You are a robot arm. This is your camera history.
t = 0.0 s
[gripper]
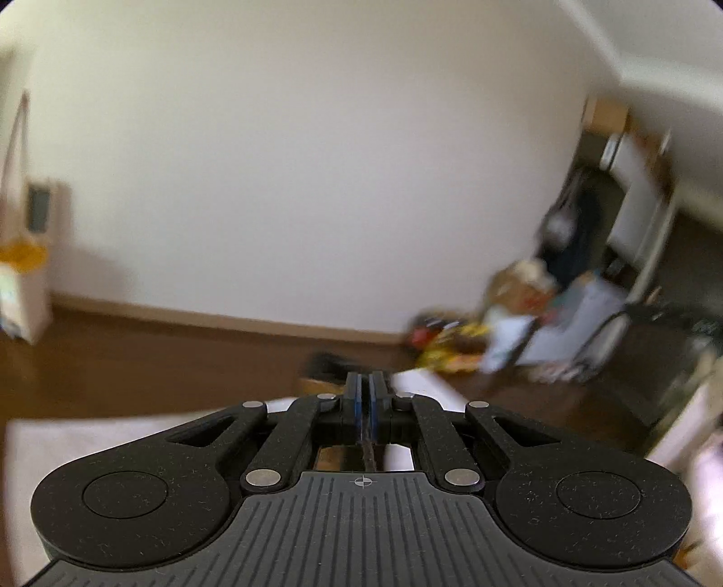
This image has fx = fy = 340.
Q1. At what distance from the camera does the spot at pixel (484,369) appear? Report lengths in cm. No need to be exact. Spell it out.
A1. Two hundred seventeen centimetres

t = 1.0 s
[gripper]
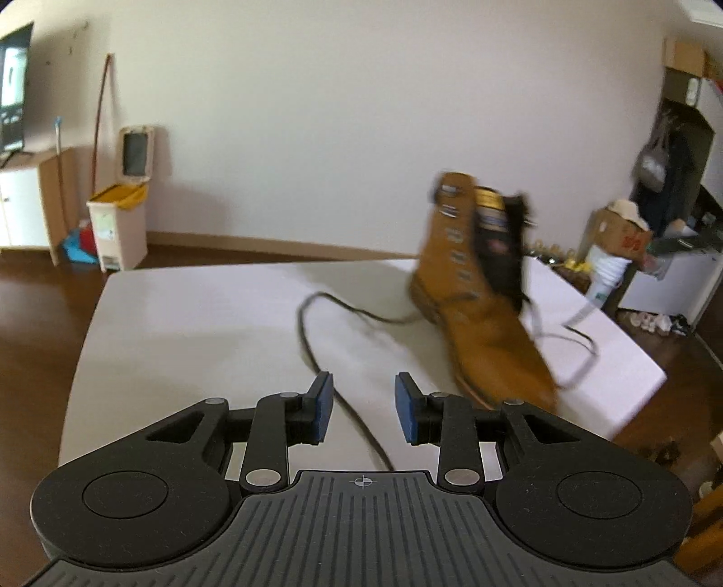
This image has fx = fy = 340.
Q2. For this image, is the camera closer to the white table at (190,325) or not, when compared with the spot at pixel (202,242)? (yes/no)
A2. Yes

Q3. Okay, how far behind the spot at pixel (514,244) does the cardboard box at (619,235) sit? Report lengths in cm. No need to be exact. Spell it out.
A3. One hundred twenty-eight centimetres

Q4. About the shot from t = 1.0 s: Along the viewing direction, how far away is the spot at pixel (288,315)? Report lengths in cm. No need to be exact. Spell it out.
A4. Thirty-eight centimetres

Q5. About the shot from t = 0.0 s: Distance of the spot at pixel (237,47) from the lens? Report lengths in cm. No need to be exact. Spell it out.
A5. One hundred four centimetres

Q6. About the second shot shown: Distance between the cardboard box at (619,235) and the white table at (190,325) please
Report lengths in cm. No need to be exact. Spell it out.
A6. Two hundred fourteen centimetres

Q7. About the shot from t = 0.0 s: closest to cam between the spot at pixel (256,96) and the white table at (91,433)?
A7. The white table at (91,433)

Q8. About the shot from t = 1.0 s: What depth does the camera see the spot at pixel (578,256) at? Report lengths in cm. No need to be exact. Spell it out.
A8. One hundred ninety-three centimetres

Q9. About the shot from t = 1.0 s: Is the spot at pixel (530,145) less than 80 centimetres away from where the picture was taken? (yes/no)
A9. No

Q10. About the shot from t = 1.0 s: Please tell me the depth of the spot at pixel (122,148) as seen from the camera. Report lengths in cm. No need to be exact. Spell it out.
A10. One hundred twenty-three centimetres

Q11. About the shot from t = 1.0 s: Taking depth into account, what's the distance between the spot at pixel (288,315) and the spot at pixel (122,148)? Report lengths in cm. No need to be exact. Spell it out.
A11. One hundred fifty-nine centimetres

